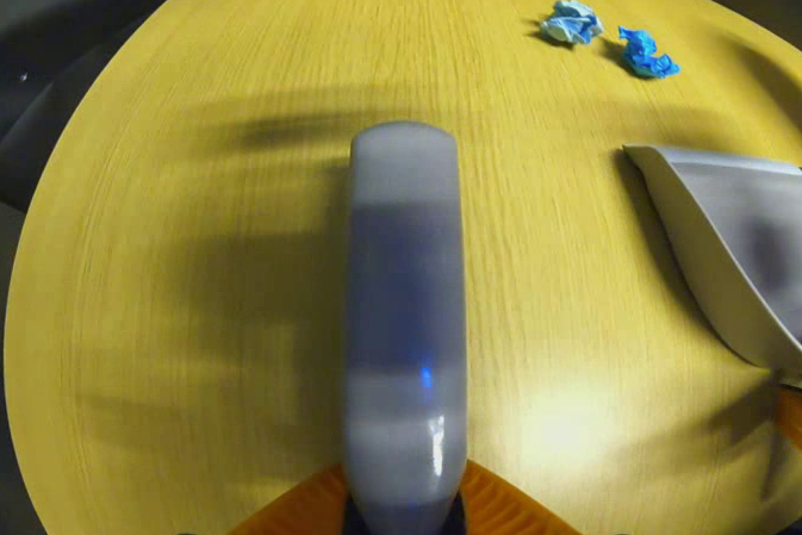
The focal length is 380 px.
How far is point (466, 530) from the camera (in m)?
0.084
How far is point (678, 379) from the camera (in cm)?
14.9
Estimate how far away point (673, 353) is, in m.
0.152
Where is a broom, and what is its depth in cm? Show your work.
Pixel: (405, 318)
Edge pixels: (343, 416), (466, 416)
Apparent size = 466 − 343 = 123 px
Real size ≈ 3.6 cm
Depth = focal length × real size ÷ apparent size = 380 × 3.6 ÷ 123 = 11.1 cm
